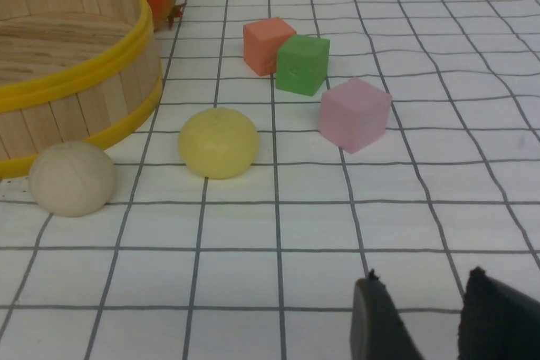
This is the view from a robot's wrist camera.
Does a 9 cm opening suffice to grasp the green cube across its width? Yes
